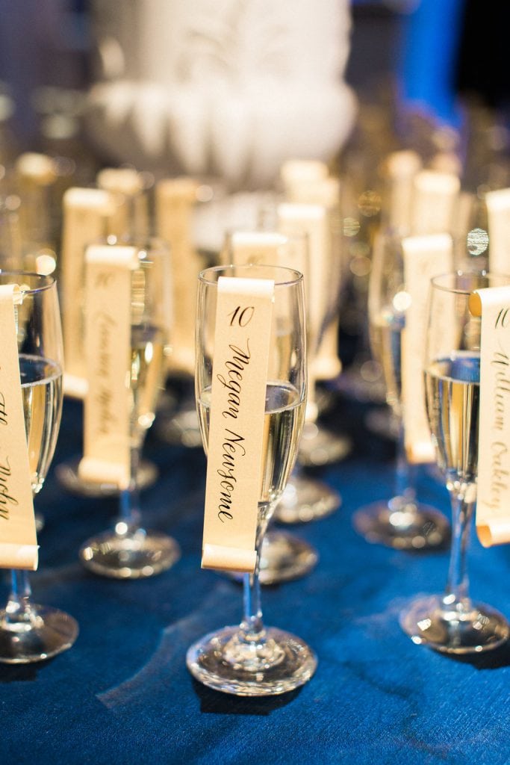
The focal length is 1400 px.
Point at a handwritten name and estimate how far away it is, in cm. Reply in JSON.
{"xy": [230, 436], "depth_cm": 67.2}
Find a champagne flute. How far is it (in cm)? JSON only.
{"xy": [284, 421], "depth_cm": 68.0}
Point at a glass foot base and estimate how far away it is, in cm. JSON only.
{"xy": [252, 663], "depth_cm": 72.8}
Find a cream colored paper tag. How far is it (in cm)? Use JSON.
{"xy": [236, 422], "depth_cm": 66.8}
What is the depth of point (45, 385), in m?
0.709
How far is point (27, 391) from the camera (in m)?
0.700
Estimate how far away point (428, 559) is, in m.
0.858
